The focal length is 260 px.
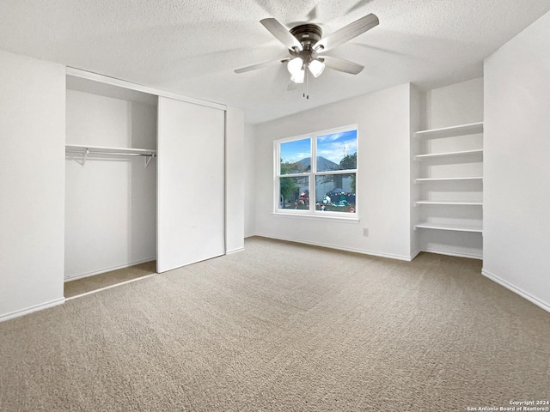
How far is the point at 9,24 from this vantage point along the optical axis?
202 centimetres

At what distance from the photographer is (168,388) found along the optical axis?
1.46 metres

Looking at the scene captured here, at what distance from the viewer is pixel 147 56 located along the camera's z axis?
2.62 m

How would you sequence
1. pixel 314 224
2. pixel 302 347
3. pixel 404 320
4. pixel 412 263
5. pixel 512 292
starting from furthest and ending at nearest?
pixel 314 224 > pixel 412 263 > pixel 512 292 > pixel 404 320 > pixel 302 347

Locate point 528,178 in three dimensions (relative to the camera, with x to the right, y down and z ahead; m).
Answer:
(2.38, -0.26, 2.43)

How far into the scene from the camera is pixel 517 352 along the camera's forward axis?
1704 millimetres

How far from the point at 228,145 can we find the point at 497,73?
3556 mm

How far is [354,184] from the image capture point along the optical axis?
4438 mm

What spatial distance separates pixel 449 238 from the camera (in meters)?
3.98

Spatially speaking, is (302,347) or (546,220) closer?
(302,347)

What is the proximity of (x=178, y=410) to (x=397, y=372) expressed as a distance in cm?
124

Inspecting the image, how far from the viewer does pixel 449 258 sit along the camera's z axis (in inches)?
149

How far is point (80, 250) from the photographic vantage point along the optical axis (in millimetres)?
3369

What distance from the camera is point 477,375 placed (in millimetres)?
1509

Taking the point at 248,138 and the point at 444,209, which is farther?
the point at 248,138

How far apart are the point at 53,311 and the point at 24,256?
1.93ft

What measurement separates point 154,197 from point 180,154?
93 centimetres

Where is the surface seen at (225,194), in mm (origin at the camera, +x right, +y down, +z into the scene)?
(-825, -194, 4316)

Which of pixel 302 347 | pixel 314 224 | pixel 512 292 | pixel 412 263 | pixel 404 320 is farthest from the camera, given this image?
pixel 314 224

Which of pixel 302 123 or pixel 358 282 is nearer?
pixel 358 282

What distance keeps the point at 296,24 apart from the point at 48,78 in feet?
8.10

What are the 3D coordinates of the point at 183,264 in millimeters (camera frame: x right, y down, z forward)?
(-1326, 853, 3746)

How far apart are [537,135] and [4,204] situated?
15.9 ft
